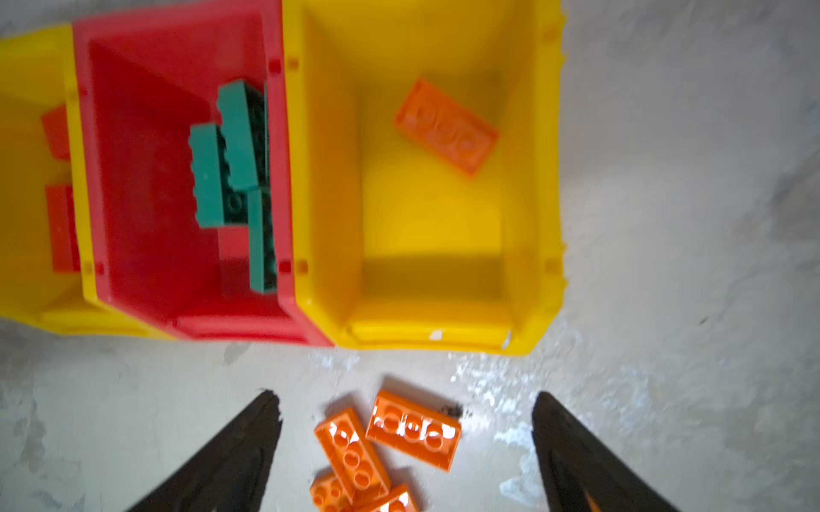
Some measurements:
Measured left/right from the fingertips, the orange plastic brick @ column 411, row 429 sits 0.6cm to the right.
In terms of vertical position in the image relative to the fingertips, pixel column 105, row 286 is further up.
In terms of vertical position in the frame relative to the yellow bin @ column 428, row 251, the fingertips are further down.
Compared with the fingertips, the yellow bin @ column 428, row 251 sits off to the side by 1.9cm to the right.
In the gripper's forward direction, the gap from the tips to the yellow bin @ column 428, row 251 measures 12.1cm.
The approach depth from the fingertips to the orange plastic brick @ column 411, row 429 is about 7.1cm.
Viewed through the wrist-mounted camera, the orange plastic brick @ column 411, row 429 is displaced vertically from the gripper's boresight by 11.3cm down.
